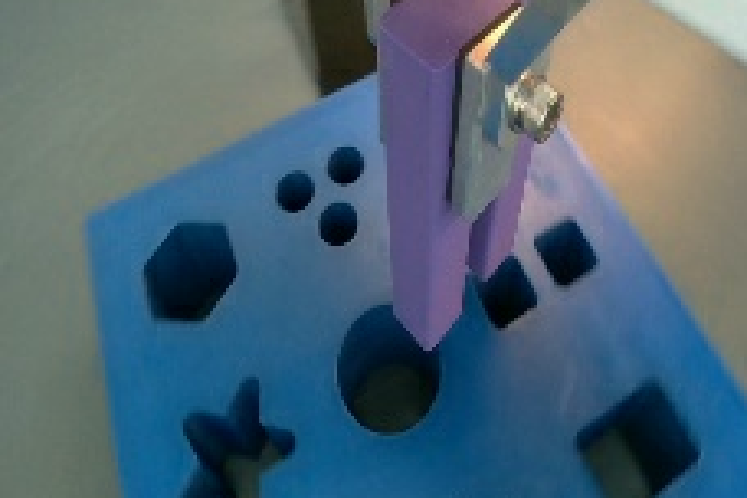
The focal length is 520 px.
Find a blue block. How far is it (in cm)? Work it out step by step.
Position in the image: (240, 322)
Endpoints: (117, 430), (708, 347)
Size in pixels = √((708 − 117)² + (430 − 347)²) = 597 px
Real size ≈ 24.1 cm
Distance from the camera = focal length × real size ÷ size in pixels = 520 × 24.1 ÷ 597 = 21.0 cm
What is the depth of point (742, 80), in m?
0.343
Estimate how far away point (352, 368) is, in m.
0.232
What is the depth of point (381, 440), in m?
0.199
